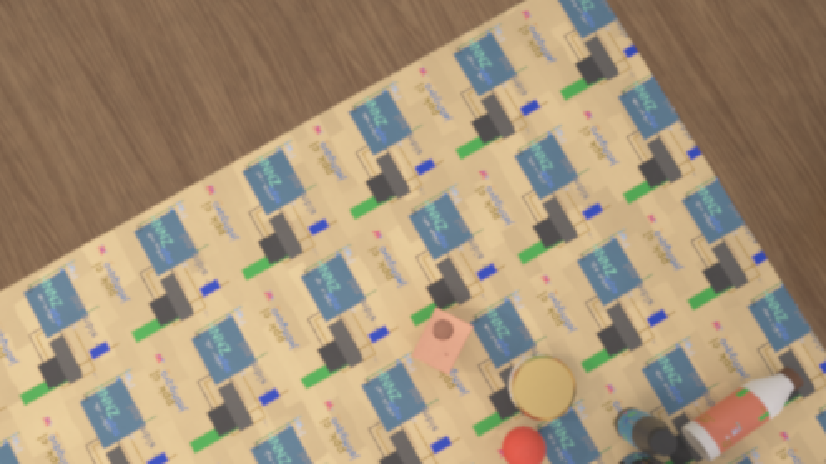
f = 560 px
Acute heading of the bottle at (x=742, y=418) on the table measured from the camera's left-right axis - 33 degrees
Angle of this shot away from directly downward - 9 degrees
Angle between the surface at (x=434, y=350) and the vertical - 89 degrees
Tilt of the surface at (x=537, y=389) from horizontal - 0 degrees
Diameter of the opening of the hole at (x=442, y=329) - 3 cm
